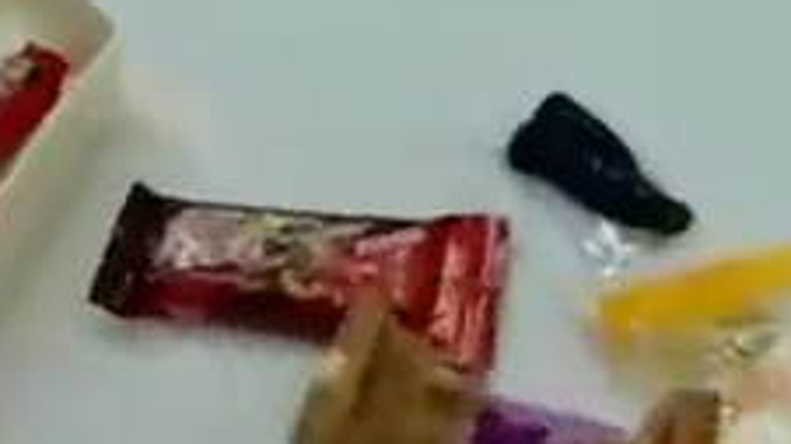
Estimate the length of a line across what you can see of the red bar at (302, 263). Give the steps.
Physical span ≈ 3.0 cm
Edge pixels: (291, 338), (310, 210)
Apparent span = √((310 − 291)² + (338 − 210)²) = 129 px
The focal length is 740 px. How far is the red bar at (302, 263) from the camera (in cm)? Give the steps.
Depth = focal length × physical span / apparent span = 740 × 3.0 / 129 = 17.2 cm
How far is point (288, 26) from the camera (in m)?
0.228
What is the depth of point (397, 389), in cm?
14.3
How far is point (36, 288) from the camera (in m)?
0.179
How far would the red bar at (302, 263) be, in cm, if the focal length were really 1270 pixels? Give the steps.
Depth = focal length × physical span / apparent span = 1270 × 3.0 / 129 = 29.5 cm
